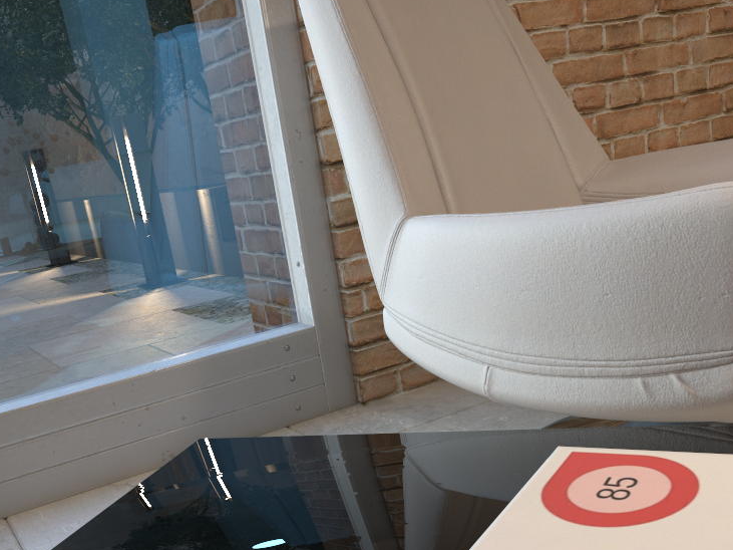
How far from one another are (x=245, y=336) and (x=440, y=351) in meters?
0.86

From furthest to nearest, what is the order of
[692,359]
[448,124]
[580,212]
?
1. [448,124]
2. [580,212]
3. [692,359]

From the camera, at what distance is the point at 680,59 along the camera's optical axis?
2689mm

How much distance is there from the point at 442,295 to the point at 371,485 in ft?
1.97

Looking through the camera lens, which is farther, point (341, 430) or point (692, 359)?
point (341, 430)

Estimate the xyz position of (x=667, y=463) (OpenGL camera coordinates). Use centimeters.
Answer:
(21, -13, -62)

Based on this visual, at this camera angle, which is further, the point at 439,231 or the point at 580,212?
the point at 439,231

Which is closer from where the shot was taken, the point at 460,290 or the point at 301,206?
the point at 460,290

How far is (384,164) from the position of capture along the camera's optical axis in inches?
61.3

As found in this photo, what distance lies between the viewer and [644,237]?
3.48 ft

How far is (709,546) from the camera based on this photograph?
1.63 ft

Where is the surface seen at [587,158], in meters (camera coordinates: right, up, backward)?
(0.46, 0.23, -1.94)

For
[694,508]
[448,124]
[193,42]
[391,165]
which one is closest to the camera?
[694,508]

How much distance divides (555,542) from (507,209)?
1281 millimetres

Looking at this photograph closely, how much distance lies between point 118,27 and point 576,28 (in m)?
1.19

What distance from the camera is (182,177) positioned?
205cm

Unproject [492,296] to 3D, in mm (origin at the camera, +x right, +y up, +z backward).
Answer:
(176, -32, -1258)

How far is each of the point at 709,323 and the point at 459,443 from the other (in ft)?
1.12

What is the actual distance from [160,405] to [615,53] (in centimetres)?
154

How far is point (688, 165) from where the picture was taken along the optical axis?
1.85 metres

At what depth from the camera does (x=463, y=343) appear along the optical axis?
1.33 m

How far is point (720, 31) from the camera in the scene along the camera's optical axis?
2.76 meters

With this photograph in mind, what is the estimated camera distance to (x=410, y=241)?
148 cm
